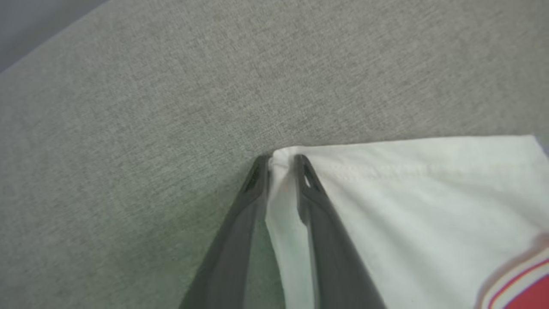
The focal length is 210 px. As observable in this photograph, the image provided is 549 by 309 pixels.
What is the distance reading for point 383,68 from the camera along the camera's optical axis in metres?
0.088

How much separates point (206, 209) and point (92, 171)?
5.3cm

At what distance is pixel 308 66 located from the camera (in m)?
0.087

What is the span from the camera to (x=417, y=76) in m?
0.089

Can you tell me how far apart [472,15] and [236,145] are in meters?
0.120

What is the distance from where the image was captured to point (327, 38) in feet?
0.286

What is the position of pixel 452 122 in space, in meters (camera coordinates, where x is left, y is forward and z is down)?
(-0.079, 0.090, -0.011)

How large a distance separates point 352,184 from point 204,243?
70 millimetres

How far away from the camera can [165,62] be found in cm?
8.8

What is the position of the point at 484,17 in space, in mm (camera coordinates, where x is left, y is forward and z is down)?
(-95, 88, -59)

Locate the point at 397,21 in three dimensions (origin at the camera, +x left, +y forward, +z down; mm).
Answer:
(-53, 87, -54)

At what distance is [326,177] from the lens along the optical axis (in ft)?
0.301

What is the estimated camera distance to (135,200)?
0.089 metres

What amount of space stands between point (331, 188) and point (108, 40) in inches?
4.61

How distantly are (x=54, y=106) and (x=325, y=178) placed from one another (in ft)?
0.411

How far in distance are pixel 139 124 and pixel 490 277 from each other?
17.5cm

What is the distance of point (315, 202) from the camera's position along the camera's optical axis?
7.4 centimetres

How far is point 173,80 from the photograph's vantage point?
0.088 meters
